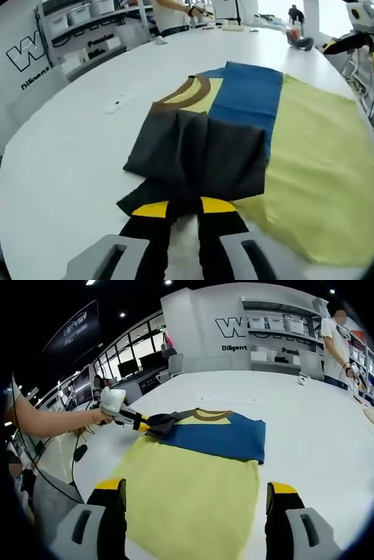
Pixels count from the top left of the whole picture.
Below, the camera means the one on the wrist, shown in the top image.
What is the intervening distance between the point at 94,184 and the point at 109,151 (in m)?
0.06

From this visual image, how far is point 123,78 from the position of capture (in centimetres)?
39.5

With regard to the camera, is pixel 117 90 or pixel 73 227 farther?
pixel 117 90

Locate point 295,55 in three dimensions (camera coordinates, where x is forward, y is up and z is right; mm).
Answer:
(416, 338, 454)

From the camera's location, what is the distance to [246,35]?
74.2 cm

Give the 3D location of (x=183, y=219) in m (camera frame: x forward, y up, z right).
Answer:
(0.119, -0.071, -0.002)

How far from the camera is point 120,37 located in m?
1.53

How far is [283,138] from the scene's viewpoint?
163mm

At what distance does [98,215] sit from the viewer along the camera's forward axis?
0.416 feet

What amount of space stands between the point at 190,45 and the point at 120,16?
8.199 feet

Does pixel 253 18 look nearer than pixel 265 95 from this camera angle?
No

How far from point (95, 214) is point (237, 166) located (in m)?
0.16

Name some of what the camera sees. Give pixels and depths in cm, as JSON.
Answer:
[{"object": "dark sleeve", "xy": [194, 150], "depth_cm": 13.9}]

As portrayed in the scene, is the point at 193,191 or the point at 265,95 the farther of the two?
the point at 265,95

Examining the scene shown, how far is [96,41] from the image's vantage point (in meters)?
1.75

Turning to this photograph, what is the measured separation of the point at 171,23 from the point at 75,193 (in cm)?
143.0

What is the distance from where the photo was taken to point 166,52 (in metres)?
0.55

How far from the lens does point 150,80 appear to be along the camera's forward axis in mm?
339
